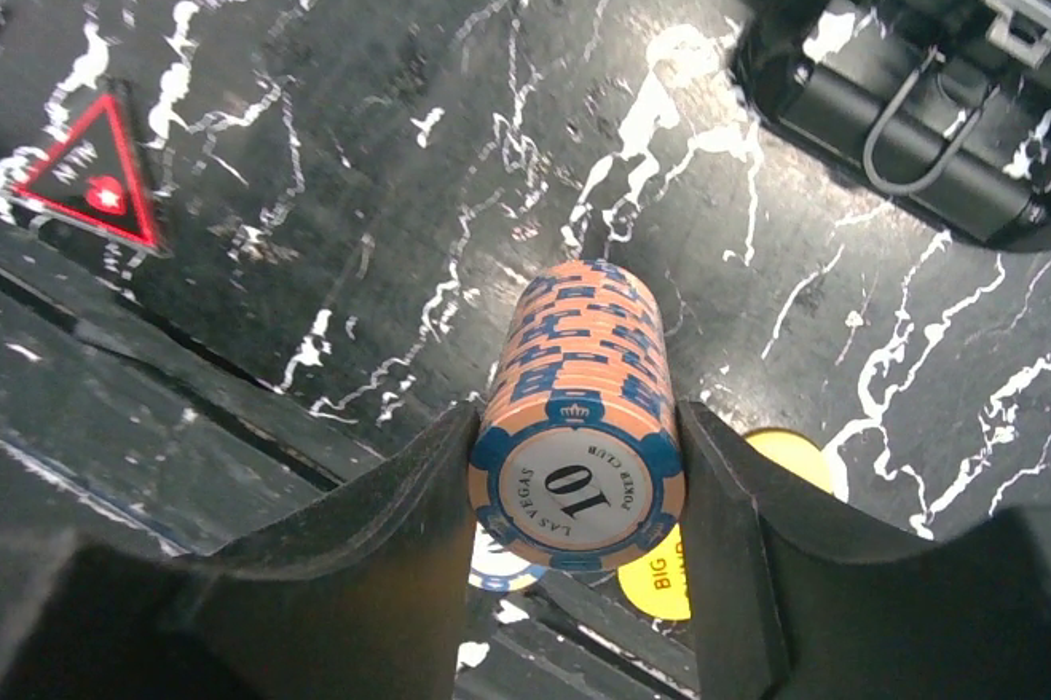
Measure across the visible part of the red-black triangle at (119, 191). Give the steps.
Real size ≈ 4.6 cm
Edges: (63, 141), (153, 222)
Size in the image = √((153 − 63)² + (222 − 141)²) = 121 px
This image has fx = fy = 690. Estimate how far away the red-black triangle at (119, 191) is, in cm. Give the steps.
Depth = focal length × real size ÷ size in the image = 690 × 4.6 ÷ 121 = 26.2 cm
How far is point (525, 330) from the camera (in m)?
0.152
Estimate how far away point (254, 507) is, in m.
0.315
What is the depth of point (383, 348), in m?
0.289
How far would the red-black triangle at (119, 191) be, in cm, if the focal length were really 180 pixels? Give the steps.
Depth = focal length × real size ÷ size in the image = 180 × 4.6 ÷ 121 = 6.8 cm
